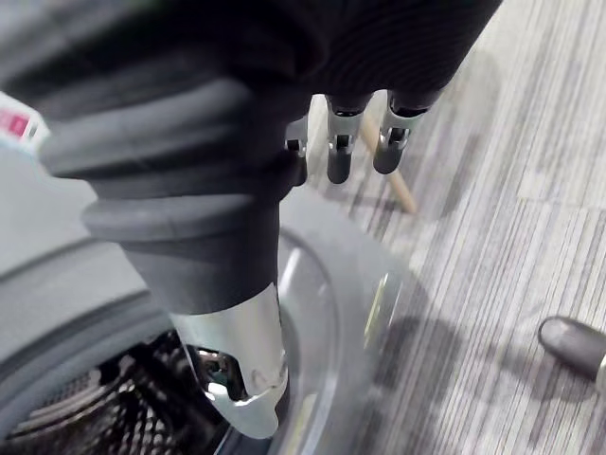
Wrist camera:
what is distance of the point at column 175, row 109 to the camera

around 46 millimeters

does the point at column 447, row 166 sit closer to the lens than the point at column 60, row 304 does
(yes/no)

no

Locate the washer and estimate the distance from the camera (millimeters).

column 322, row 314, 361 millimeters

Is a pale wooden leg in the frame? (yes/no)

yes

